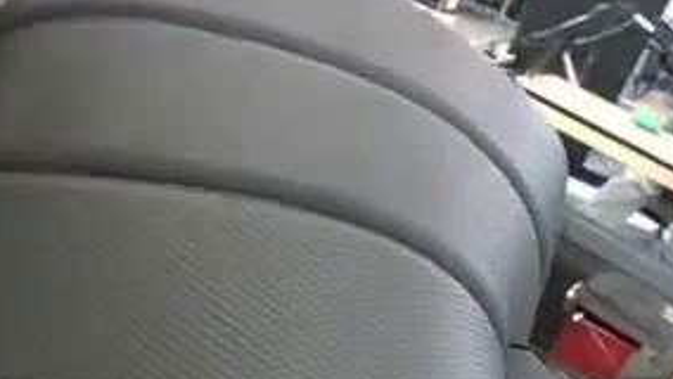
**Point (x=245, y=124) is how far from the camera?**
Along the camera's viewing axis, point (x=245, y=124) is 9.7 centimetres out.

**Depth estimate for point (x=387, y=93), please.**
The camera sees point (x=387, y=93) at a depth of 10.9 centimetres.

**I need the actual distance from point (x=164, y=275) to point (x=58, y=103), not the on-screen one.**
The actual distance between point (x=164, y=275) and point (x=58, y=103) is close to 3.0 centimetres.

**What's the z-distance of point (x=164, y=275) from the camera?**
The camera is separated from point (x=164, y=275) by 7.7 centimetres.

